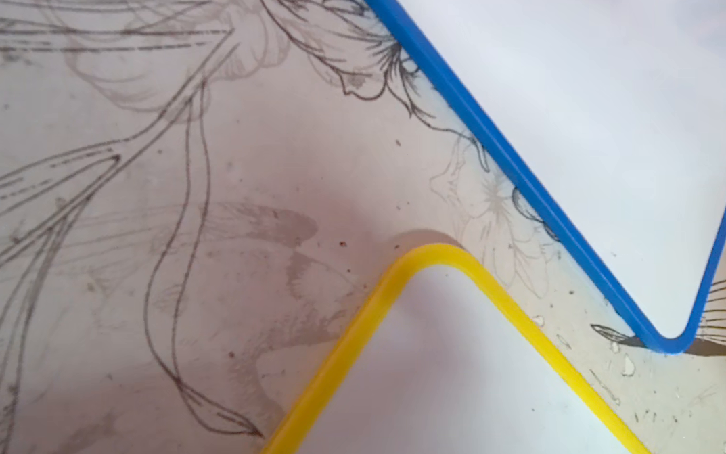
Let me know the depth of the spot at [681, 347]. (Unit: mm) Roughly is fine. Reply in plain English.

167 millimetres, roughly.

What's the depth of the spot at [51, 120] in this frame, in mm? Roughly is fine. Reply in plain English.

The depth is 100 millimetres.

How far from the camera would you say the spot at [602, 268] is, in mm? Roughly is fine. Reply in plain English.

Roughly 156 millimetres from the viewpoint.

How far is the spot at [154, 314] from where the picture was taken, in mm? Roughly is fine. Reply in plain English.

Somewhere near 100 millimetres.

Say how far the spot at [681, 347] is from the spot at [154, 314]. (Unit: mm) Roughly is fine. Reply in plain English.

Looks like 183 millimetres.

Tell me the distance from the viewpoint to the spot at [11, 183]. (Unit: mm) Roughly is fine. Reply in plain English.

Roughly 95 millimetres from the viewpoint.

